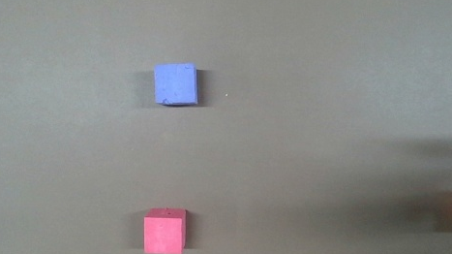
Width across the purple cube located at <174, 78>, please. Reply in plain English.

I'd say 0.062 meters.

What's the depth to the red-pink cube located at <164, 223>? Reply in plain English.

The depth is 0.590 meters.

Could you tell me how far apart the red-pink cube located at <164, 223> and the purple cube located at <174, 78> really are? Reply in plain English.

They're about 0.226 meters apart.

